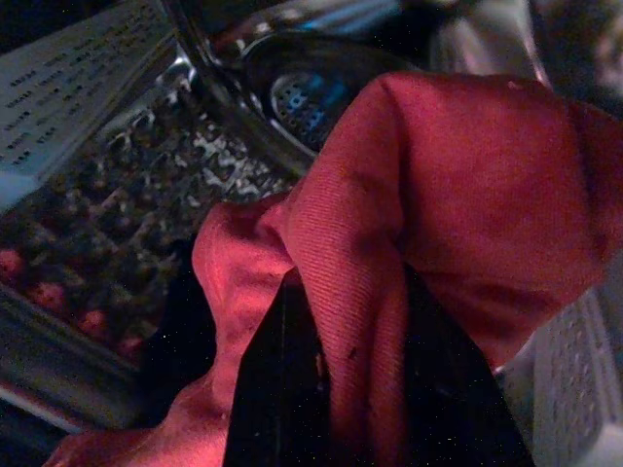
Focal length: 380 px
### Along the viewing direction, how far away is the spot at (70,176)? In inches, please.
It's roughly 11.6 inches from the lens.

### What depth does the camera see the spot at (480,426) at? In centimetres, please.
The camera is 6.4 centimetres from the spot at (480,426).

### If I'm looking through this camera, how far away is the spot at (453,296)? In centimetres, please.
The depth is 10.9 centimetres.

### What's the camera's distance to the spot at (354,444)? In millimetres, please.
Looks like 75 millimetres.

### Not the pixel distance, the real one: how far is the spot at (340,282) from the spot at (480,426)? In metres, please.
Best guess: 0.036 metres.

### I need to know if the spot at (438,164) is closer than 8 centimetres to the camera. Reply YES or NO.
NO.

